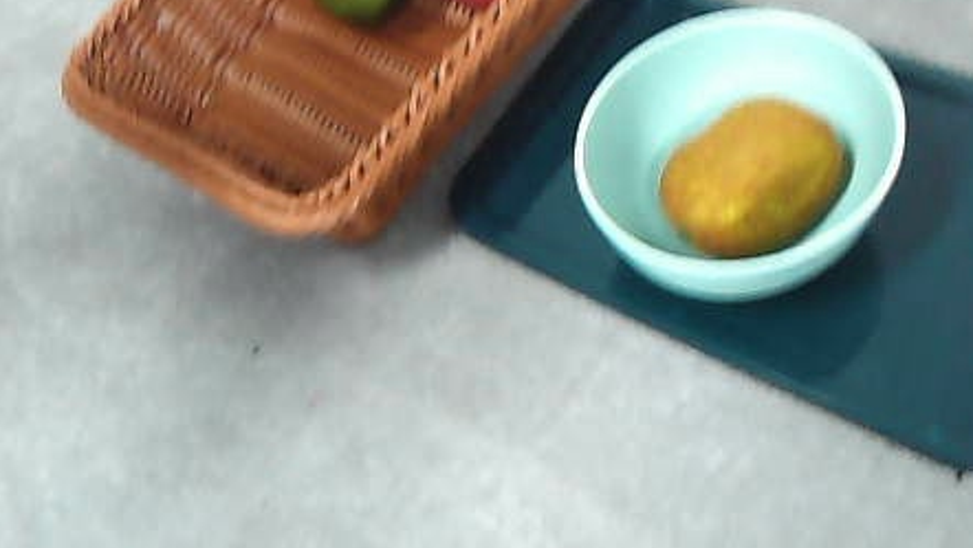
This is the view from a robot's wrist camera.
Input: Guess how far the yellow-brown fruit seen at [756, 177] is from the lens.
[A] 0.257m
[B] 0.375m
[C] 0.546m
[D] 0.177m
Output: B
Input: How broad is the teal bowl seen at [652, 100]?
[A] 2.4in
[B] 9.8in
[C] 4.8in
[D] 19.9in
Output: C
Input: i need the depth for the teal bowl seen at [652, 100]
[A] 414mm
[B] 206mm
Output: A
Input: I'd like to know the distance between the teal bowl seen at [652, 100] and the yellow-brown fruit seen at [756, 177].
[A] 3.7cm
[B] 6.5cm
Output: B
